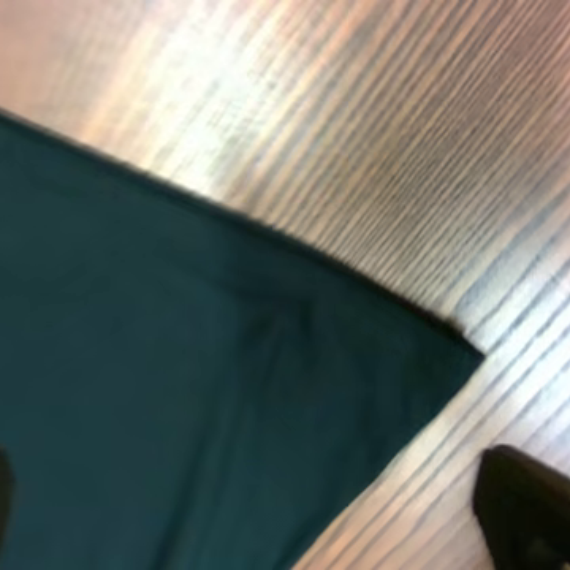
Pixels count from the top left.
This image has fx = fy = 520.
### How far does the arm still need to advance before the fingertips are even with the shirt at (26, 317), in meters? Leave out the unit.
0.150

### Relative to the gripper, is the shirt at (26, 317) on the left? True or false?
True

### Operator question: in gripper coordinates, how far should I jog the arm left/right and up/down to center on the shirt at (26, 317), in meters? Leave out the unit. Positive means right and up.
(-0.107, -0.049)

